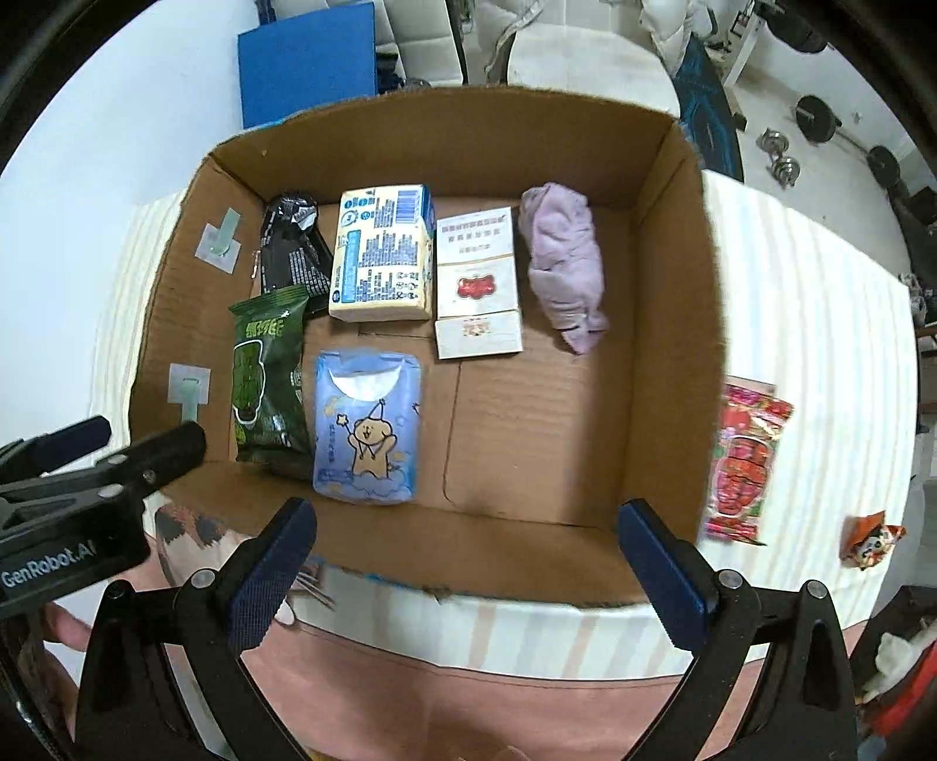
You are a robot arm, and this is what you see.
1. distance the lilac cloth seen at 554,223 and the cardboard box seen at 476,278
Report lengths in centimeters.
6.5cm
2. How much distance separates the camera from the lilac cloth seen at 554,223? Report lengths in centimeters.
19.2cm
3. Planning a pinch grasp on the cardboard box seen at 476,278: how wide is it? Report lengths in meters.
0.054m
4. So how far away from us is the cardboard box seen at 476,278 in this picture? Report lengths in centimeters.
23.1cm
